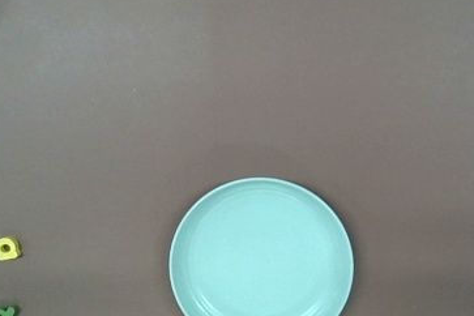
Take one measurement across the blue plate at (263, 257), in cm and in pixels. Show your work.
Real size ≈ 19.9 cm
Opposite edges: (170, 266), (353, 266)
Apparent size = 353 − 170 = 183 px
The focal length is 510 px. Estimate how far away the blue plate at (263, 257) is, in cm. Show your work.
Depth = focal length × real size / apparent size = 510 × 19.9 / 183 = 55.5 cm
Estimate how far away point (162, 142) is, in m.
0.555
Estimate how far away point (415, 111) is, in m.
0.541
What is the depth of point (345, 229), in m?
0.560
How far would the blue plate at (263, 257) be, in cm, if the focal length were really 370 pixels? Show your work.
Depth = focal length × real size / apparent size = 370 × 19.9 / 183 = 40.2 cm
